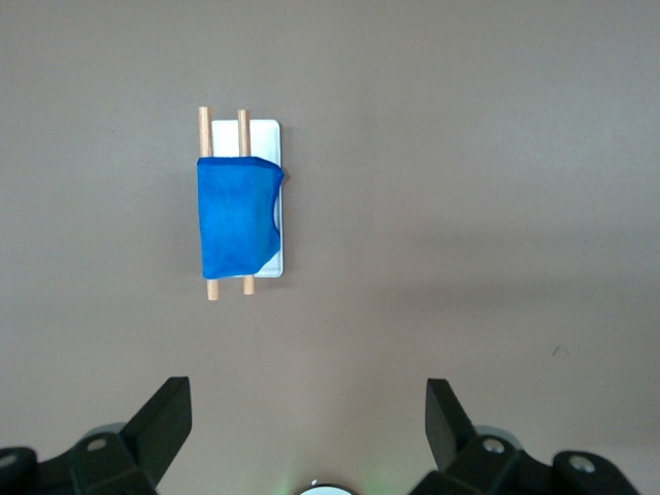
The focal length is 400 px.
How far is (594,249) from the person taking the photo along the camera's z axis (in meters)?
0.623

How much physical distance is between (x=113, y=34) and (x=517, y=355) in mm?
804

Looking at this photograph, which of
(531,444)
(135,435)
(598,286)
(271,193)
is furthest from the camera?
(531,444)

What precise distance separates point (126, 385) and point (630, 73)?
93.7 cm

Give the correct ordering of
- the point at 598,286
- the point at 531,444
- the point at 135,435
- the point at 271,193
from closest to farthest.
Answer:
the point at 135,435 → the point at 271,193 → the point at 598,286 → the point at 531,444

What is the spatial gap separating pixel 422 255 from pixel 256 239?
0.264 m

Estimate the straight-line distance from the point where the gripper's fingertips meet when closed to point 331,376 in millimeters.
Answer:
527

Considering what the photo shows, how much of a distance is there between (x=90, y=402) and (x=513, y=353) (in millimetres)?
727

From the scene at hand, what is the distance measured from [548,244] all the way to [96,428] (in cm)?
82.3

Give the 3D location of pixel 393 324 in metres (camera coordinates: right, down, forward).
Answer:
(0.098, 0.118, 0.653)

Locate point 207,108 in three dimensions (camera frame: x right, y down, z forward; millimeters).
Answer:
(-150, -171, 475)

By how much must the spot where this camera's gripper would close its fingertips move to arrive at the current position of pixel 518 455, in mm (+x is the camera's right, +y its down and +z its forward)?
(58, -10, -63)

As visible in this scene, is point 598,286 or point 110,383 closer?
point 598,286

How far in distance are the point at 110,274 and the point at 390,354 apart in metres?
0.478

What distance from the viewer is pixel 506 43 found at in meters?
0.579

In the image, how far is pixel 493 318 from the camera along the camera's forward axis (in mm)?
646

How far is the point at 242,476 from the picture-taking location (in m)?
0.706

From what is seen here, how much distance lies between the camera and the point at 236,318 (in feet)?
2.160

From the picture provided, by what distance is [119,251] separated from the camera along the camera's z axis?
0.645m

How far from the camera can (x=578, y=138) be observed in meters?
0.597

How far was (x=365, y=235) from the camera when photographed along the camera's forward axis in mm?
630

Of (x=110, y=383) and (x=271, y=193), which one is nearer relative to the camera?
(x=271, y=193)

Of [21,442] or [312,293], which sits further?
[21,442]

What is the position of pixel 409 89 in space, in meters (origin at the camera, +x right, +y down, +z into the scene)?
(0.114, -0.242, 0.593)

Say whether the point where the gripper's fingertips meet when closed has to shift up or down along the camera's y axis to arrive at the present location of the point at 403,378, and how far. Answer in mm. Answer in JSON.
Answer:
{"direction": "down", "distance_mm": 150}

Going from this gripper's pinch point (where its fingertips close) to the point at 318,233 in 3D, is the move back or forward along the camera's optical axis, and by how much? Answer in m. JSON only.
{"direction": "forward", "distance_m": 0.468}

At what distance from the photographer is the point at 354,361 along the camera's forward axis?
0.665m
